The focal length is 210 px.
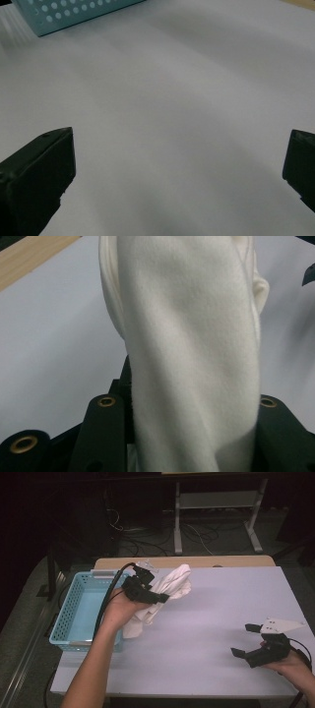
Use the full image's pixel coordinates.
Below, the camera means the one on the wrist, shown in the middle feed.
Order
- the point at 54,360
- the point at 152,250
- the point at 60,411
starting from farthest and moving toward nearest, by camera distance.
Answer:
the point at 54,360
the point at 60,411
the point at 152,250

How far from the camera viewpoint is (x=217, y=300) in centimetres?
5.9

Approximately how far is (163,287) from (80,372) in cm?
23.1

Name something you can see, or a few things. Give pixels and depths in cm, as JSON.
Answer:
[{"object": "cloth", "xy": [192, 349], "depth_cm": 6.3}]

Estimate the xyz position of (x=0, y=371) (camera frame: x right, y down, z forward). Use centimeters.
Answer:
(-19.2, 2.1, 25.7)

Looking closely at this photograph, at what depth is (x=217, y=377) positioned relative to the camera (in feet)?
0.205

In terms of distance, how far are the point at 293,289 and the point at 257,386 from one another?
0.383 meters

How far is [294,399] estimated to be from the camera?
0.280 m

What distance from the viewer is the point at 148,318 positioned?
0.062 m

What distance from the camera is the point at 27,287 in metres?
0.314

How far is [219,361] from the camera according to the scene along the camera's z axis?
6.2 centimetres

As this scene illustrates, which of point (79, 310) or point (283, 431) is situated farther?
point (79, 310)

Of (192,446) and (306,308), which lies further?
(306,308)

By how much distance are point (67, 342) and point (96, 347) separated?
4.0 cm

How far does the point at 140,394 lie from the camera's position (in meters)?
0.068

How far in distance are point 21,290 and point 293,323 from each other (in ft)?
1.369

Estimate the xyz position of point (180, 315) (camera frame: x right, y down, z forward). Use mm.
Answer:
(7, -11, 62)

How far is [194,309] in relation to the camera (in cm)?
6.1
